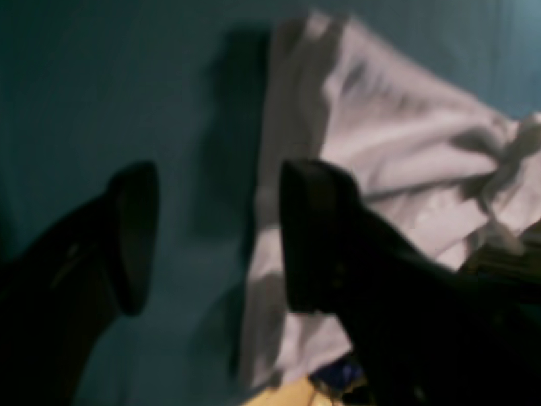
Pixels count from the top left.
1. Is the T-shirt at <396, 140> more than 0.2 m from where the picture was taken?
Yes
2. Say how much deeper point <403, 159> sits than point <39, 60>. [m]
~0.186 m
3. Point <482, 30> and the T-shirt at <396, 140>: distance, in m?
~0.230 m
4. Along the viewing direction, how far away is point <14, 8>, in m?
~0.102 m
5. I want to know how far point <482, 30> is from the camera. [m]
~0.412 m
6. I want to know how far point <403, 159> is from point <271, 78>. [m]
~0.152 m
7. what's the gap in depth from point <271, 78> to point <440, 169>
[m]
~0.154 m
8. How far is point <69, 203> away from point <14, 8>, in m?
~0.062 m
